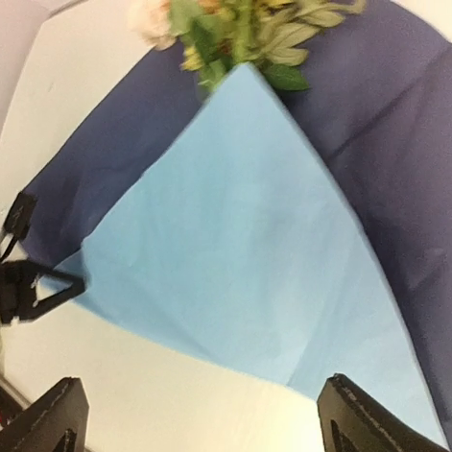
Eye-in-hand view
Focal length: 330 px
1. Determine whether the gripper fingers lie to the left or right of the paper located at [239, 240] in image coordinates.
A: right
B: left
B
2. Is the direct distance between the flowers located at [239, 29] and the gripper's fingertips at most 100 millimetres?
A: No
B: Yes
A
3. Is the flowers located at [239, 29] down or up from the paper located at [239, 240] as it appears in the image?
A: up
B: down
A
